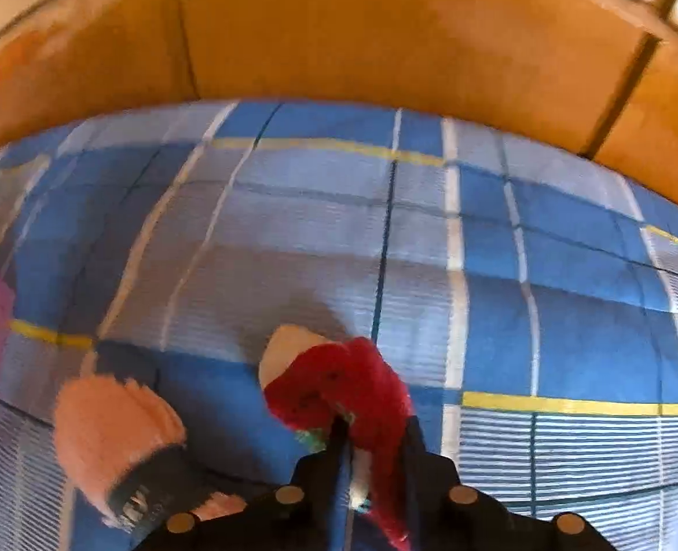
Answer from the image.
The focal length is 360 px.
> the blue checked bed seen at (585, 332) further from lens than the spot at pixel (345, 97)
no
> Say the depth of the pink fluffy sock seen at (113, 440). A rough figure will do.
about 10 cm
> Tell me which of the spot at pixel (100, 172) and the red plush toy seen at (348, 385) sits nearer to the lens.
the red plush toy seen at (348, 385)
